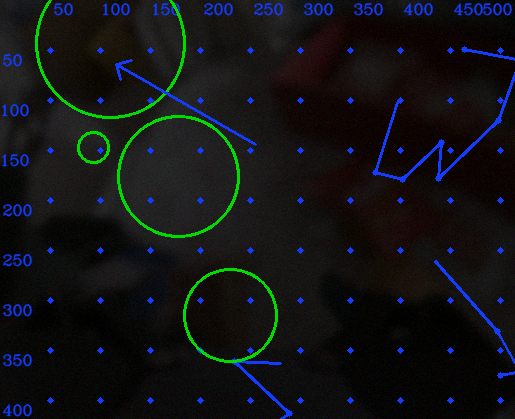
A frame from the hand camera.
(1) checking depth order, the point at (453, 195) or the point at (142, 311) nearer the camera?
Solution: the point at (142, 311)
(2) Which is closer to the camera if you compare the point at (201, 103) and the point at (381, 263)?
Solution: the point at (381, 263)
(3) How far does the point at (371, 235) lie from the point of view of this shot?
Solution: 7.1 inches
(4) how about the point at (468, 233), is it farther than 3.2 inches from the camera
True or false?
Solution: true
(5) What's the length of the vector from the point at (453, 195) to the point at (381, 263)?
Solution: 3.6 inches
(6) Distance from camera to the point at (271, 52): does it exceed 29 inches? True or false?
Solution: false
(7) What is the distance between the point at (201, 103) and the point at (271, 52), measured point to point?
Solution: 5.3 inches
